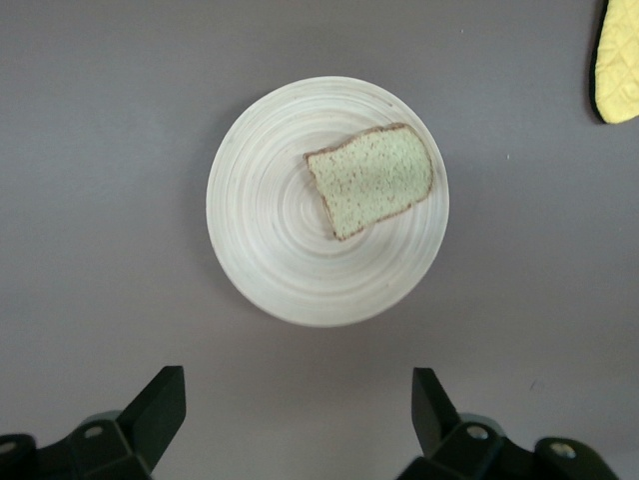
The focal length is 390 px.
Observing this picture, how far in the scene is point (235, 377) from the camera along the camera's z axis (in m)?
0.53

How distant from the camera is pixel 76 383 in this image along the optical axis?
19.16 inches

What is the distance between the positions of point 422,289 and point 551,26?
0.40 metres

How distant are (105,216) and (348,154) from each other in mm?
300

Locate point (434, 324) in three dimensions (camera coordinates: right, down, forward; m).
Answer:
(0.167, 0.119, 0.577)

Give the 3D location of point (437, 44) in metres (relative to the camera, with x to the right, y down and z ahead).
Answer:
(0.149, -0.259, 0.498)

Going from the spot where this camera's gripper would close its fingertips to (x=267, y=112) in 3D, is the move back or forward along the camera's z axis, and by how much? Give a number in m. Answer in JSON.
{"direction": "forward", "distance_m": 0.276}

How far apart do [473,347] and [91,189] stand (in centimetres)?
57.1

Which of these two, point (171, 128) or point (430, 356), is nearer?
point (171, 128)

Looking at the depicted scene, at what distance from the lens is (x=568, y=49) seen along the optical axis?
533mm

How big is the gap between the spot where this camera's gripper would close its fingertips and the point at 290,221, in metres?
0.34

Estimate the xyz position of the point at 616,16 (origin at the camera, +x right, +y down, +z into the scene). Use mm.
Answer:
(397, -307, 521)

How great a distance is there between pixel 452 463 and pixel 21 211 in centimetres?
51.8

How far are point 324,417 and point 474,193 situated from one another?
0.39 metres

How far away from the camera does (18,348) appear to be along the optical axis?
465mm

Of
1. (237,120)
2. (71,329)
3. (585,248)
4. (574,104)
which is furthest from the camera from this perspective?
(585,248)

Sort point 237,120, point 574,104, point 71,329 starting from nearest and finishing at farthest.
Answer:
point 237,120, point 71,329, point 574,104

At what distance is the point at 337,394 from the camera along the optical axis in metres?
0.57

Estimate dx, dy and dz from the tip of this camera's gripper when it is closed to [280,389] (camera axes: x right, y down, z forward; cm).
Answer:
(-5.0, 14.3, 38.2)

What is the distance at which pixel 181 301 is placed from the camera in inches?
19.51

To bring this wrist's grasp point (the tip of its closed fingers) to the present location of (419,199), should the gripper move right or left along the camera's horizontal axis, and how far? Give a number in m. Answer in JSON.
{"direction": "right", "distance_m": 0.132}

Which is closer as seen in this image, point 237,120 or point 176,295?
point 237,120

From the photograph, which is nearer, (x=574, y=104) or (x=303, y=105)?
(x=303, y=105)

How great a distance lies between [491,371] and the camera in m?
0.61

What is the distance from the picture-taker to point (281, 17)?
0.46 metres

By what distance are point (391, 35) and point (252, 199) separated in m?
0.27

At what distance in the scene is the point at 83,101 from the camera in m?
0.43
